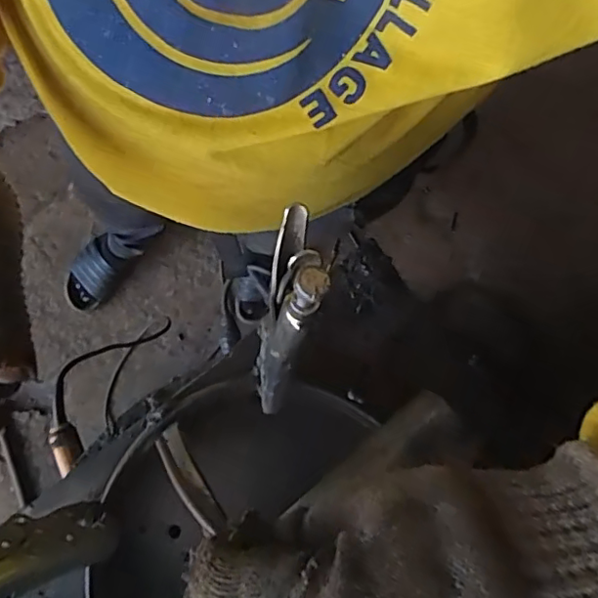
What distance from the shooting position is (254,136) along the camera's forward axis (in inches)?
9.40

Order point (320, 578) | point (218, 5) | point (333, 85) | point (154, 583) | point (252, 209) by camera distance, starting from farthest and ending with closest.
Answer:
point (154, 583) → point (252, 209) → point (333, 85) → point (218, 5) → point (320, 578)

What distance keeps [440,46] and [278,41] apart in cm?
6.0

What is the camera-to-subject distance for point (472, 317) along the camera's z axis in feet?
4.23

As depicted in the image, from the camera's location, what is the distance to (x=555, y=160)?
4.188 feet

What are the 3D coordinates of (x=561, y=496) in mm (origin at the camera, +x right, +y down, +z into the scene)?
(74, 55, 186)

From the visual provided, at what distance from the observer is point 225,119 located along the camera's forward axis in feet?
0.79

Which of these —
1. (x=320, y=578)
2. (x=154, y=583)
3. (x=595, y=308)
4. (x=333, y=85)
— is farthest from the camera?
(x=595, y=308)

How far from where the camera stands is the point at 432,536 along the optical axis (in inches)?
7.24

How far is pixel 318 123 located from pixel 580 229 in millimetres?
1176

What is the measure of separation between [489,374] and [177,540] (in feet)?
3.22

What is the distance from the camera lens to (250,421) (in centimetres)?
40.7

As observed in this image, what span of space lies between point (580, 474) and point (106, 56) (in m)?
0.23

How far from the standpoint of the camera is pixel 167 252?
1.24 meters

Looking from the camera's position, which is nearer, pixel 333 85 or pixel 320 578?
pixel 320 578

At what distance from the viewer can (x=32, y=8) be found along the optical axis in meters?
0.23

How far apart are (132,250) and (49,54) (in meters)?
0.90

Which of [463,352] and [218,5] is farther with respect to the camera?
[463,352]

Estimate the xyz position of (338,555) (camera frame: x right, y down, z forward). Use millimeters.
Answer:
(10, 75, 186)

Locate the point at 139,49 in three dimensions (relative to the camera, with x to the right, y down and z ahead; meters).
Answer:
(-0.066, -0.104, 0.221)

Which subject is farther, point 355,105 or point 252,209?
point 252,209

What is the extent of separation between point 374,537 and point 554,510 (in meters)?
0.05

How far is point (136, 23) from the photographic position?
0.22 meters
